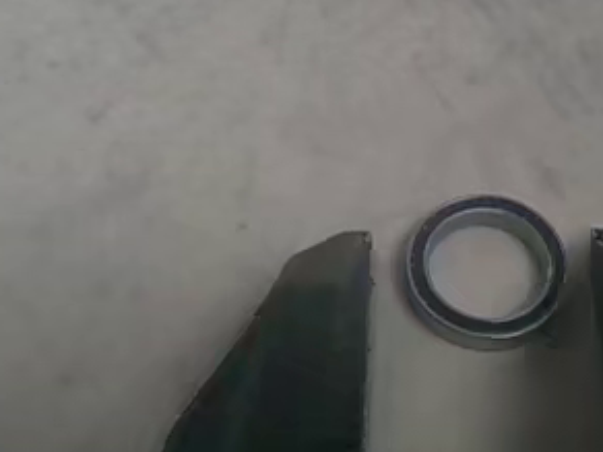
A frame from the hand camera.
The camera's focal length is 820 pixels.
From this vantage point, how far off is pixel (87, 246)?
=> 4.4in, roughly.
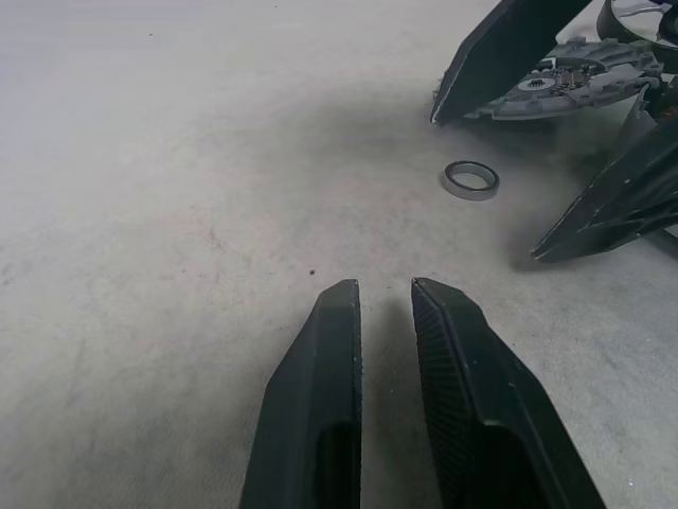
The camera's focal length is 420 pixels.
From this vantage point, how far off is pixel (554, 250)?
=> 4.5in, roughly.
